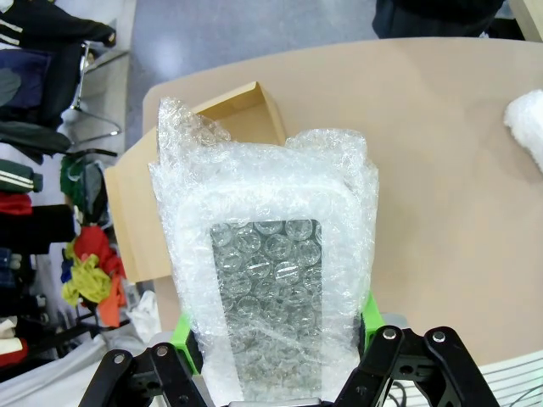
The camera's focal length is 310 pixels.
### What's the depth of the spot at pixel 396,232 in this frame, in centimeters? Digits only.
46.3

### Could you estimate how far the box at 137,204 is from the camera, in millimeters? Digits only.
523

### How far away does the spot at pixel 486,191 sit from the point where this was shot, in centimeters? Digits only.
42.1

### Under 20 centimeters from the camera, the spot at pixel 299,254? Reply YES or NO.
YES.

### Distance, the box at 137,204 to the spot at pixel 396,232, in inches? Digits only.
17.6

